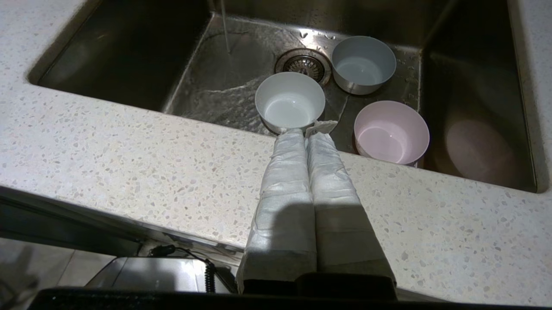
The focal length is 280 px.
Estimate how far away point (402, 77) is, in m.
0.581
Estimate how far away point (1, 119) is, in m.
0.251
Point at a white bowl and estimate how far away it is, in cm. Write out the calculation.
Pixel: (290, 101)
Edge pixels: (256, 108), (324, 92)
Size in the image = √((324 - 256)² + (108 - 92)²) = 70 px
Actual size ≈ 12.8 cm
Depth = focal length · actual size / size in the image = 280 · 12.8 / 70 = 51.2 cm
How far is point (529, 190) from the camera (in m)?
0.247
